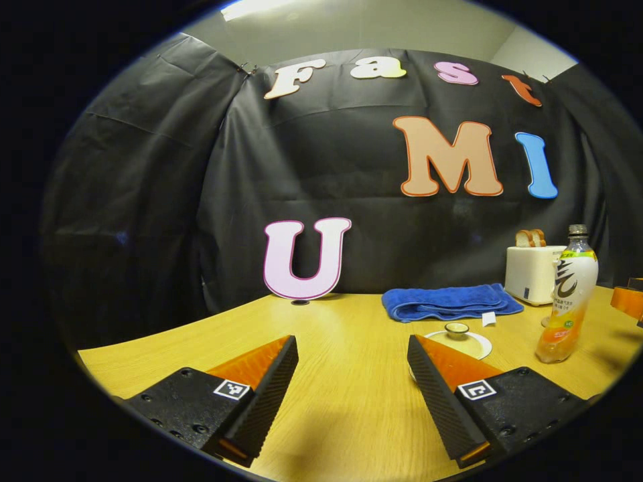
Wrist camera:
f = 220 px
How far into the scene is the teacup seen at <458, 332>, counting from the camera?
17.2 centimeters
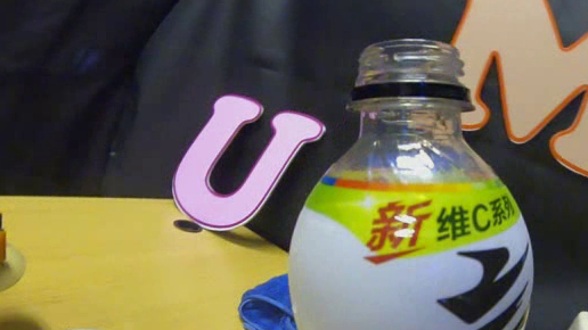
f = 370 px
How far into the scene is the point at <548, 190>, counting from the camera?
45.2 centimeters
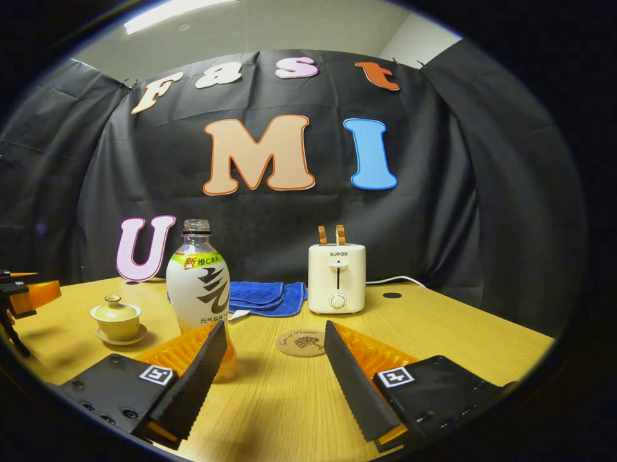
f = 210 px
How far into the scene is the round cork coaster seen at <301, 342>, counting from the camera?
29.4 centimeters
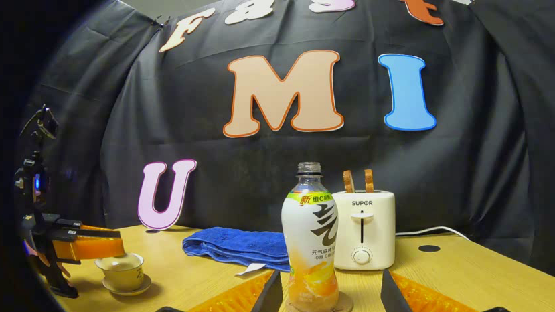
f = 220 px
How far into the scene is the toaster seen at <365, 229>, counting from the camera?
33.5 centimeters
